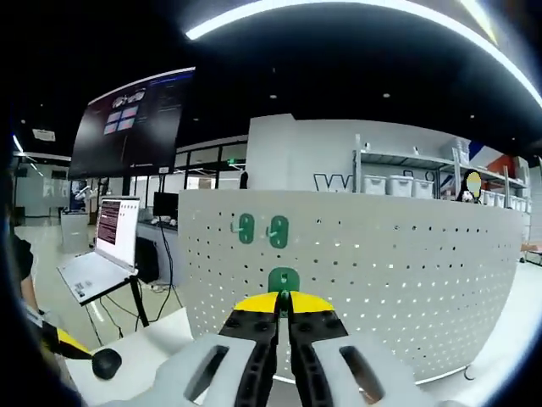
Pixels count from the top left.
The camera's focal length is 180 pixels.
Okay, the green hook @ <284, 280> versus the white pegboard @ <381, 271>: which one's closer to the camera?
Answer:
The green hook.
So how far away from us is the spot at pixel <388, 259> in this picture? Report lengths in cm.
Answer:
About 19.3 cm.
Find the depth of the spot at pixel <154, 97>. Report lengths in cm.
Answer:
About 36.7 cm.
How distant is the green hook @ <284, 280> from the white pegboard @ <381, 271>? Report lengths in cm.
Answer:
About 14.5 cm.
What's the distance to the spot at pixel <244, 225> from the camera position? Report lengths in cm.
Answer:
About 26.0 cm.
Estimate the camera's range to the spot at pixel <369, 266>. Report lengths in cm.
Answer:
About 20.2 cm.
